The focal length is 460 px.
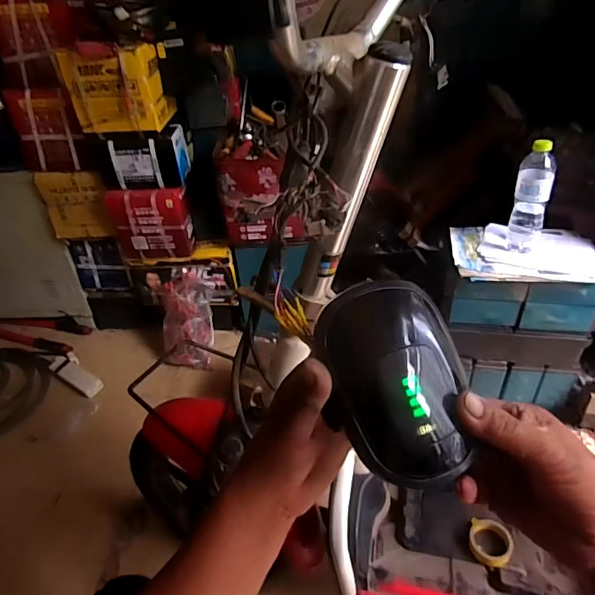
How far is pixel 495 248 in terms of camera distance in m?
1.012

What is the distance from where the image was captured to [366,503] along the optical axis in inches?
24.18

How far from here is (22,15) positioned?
1.109 meters

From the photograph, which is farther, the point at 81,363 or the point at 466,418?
the point at 81,363

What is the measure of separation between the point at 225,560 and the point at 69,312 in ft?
4.472

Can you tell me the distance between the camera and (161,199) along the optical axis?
1.209 m

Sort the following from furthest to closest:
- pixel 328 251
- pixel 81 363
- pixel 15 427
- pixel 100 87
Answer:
1. pixel 81 363
2. pixel 15 427
3. pixel 100 87
4. pixel 328 251

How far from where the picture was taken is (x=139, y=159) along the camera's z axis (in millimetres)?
1167

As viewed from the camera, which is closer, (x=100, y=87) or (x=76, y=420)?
(x=100, y=87)

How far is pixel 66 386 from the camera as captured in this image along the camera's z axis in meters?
1.332

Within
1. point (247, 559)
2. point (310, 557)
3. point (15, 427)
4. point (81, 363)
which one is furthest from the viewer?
point (81, 363)

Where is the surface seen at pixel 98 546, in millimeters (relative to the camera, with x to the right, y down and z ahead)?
(-448, 561, 1032)

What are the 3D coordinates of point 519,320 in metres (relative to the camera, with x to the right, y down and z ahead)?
(0.492, 0.050, 1.015)

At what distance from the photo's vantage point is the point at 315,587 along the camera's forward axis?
2.850 ft

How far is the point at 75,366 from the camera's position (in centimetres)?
137.6

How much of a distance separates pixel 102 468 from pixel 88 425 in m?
0.136

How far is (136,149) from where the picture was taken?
1154 mm

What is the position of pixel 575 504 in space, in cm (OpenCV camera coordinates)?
(17.7, 13.1, 29.1)

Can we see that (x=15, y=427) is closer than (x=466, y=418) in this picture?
No

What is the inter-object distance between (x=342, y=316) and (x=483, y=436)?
0.396 ft

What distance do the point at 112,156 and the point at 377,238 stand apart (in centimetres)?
77.7

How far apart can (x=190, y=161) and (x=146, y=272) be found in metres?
0.362

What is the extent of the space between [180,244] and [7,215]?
569mm
